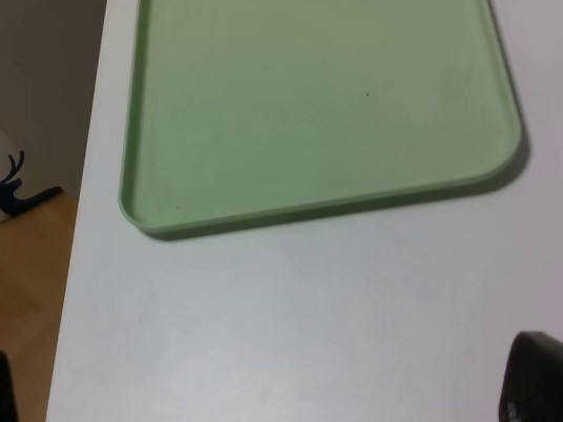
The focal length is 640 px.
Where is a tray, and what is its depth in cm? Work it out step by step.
Position in the image: (288, 96)
Edges: (129, 106), (516, 106)
Apparent span = 516 - 129 = 387 px
Actual span ≈ 25.6 cm
Distance = focal length × actual span / apparent span = 640 × 25.6 / 387 = 42.3 cm
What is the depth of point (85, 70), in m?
0.991
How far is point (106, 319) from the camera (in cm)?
39.9
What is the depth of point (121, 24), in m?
0.531
